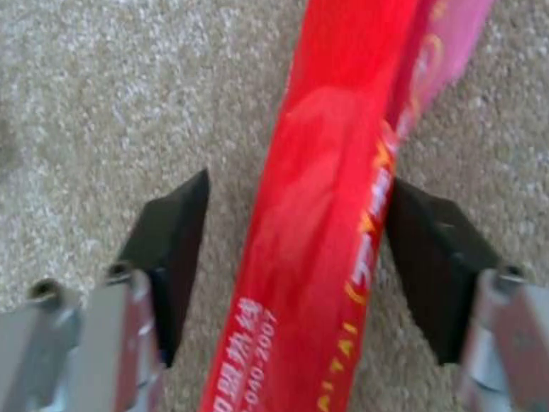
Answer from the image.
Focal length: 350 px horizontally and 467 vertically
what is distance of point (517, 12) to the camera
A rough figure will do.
16 cm

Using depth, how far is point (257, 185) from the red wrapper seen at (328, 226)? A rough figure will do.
5 cm

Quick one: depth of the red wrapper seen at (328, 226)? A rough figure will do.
12 cm

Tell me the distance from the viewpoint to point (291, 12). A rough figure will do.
17 cm

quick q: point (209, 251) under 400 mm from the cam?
Yes

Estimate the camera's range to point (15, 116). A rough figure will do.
19 cm

